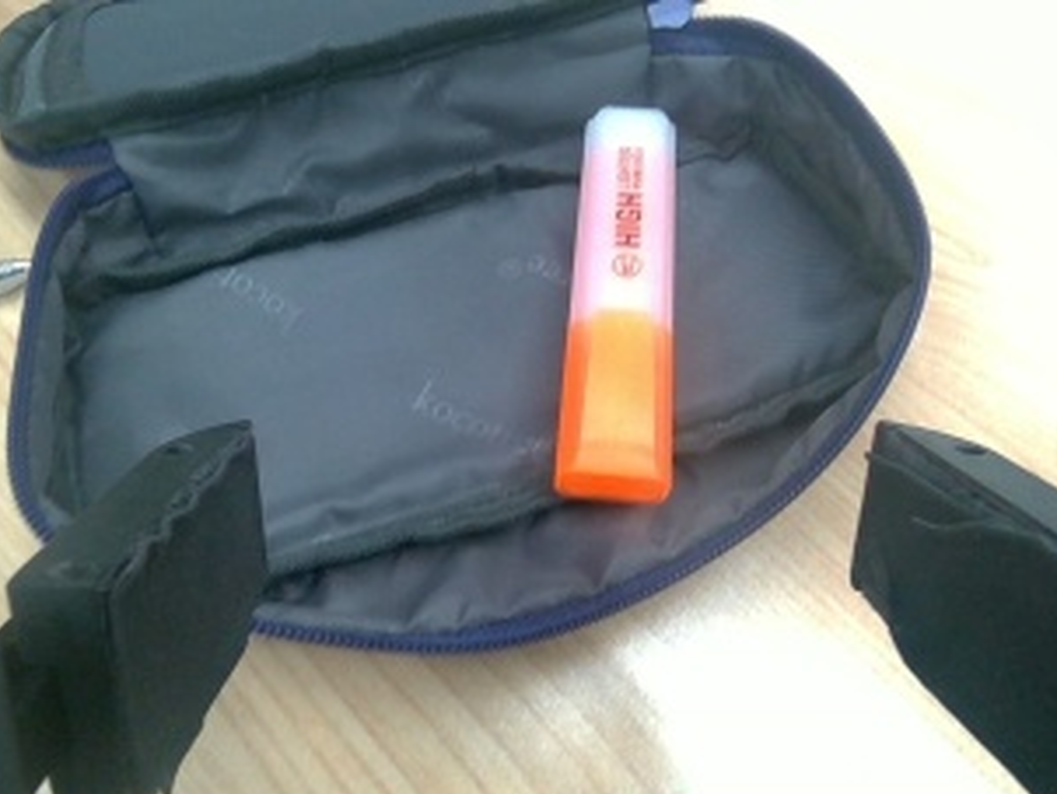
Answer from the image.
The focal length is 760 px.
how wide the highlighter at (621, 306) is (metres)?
0.023 m
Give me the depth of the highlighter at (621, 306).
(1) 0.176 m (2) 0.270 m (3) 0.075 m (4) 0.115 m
1
